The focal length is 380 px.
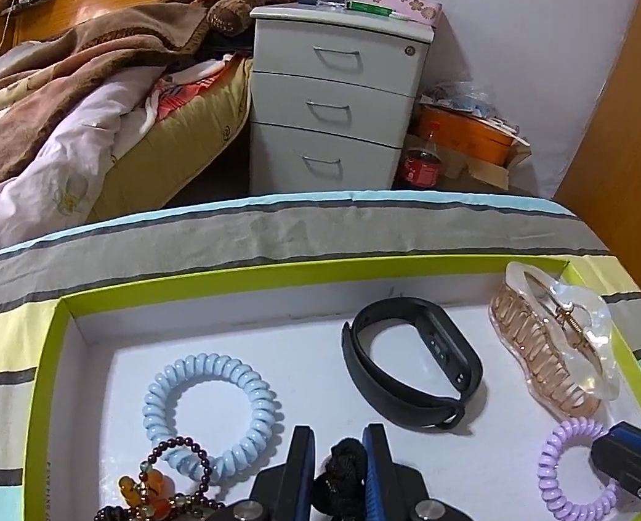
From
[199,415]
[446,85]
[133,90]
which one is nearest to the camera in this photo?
[199,415]

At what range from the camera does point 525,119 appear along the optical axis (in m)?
1.134

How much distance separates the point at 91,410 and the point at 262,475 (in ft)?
0.313

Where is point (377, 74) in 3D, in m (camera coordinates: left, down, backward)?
(-0.121, -0.426, -0.777)

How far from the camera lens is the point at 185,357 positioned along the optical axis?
15.6 cm

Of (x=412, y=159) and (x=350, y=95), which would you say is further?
(x=412, y=159)

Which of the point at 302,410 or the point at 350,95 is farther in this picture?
the point at 350,95

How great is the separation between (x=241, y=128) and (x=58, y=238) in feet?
2.466

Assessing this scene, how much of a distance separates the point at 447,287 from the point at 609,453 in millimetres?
119

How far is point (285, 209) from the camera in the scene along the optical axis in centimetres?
24.6

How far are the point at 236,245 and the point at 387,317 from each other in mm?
96

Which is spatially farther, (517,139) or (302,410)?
(517,139)

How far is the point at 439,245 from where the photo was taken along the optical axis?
0.240 m

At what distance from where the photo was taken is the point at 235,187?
3.643 ft

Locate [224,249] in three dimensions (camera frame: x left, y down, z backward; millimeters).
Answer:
(55, -7, -212)

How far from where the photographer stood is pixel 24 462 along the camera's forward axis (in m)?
0.083

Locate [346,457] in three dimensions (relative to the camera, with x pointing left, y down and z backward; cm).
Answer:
(-0.8, 5.7, -10.1)

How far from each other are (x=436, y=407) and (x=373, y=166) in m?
0.862

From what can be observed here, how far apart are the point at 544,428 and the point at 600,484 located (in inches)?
1.83

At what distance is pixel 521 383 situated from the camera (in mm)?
166

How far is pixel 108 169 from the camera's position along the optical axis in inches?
20.66

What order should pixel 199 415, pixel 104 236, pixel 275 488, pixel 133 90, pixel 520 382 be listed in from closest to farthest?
pixel 275 488
pixel 199 415
pixel 520 382
pixel 104 236
pixel 133 90

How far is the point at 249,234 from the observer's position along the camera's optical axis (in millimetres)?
223
